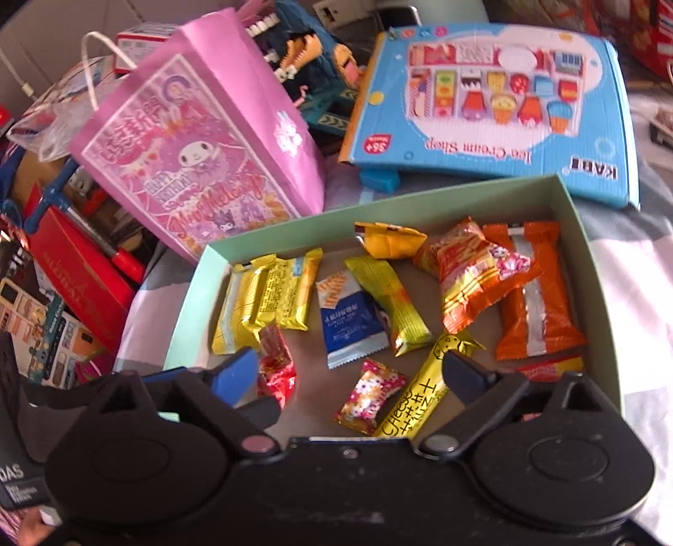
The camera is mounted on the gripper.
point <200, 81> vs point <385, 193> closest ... Point <200, 81>
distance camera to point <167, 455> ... 4.6 cm
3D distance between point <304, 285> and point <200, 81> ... 22.1 cm
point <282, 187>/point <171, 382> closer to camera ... Point <171, 382>
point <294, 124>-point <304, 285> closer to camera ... Point <304, 285>
